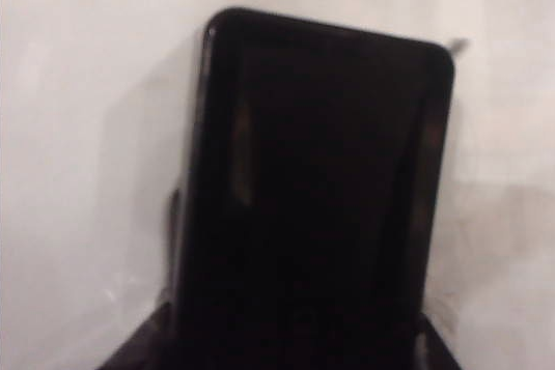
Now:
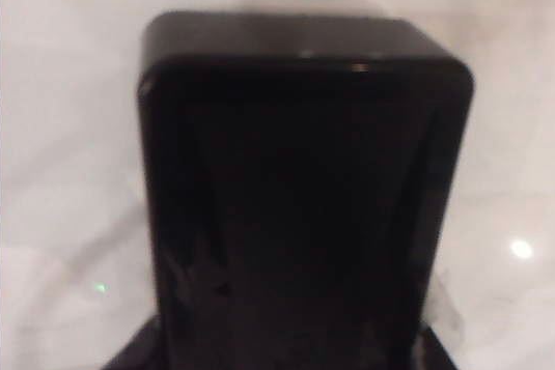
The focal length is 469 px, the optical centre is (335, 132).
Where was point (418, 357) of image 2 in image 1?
on the gripper
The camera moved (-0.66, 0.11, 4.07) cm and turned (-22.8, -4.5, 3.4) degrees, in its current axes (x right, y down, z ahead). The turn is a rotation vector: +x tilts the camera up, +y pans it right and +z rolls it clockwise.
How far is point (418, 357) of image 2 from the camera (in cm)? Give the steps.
In image 1: it moves with the camera, so can't triangulate
Depth by eye ≈ 8.2 cm
